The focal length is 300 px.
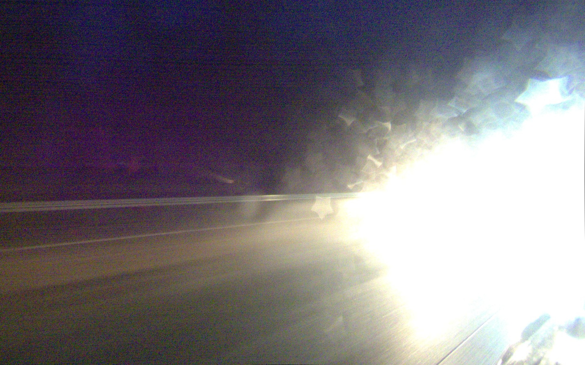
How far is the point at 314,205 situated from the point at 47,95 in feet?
67.2

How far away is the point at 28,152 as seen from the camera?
20.9 metres

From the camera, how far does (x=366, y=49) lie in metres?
1.01

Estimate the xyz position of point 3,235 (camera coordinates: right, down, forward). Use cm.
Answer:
(-862, 164, 914)

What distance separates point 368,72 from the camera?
1133 mm

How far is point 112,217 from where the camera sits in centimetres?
1101

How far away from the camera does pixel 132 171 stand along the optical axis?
25222mm

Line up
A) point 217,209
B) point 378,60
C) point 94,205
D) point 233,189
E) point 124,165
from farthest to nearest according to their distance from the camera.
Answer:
point 124,165 → point 233,189 → point 217,209 → point 94,205 → point 378,60

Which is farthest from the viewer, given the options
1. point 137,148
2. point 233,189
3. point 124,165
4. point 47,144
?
point 137,148

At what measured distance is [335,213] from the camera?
44.8 feet

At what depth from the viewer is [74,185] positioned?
1516 cm

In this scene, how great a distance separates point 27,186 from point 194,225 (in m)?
10.4

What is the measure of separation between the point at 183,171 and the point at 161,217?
12.9 m

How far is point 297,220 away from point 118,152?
64.7 ft

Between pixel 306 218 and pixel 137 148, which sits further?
pixel 137 148

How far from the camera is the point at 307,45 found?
123 centimetres

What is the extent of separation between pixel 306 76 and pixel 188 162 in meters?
25.9

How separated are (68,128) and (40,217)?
8313 mm

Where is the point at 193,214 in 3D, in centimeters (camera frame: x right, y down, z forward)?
(-416, 149, 1327)

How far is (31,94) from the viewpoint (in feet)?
69.0

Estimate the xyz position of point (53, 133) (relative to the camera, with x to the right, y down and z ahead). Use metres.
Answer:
(-13.86, -2.60, 17.85)

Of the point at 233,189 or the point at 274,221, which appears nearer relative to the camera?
the point at 274,221

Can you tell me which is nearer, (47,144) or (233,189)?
(47,144)
